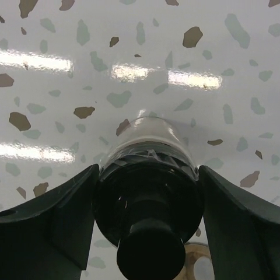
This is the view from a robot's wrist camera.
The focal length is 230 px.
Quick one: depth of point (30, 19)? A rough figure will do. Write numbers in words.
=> twenty centimetres
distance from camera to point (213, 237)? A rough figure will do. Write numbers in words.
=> eleven centimetres
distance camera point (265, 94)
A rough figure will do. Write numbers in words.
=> twenty centimetres
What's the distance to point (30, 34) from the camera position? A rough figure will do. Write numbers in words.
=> twenty centimetres
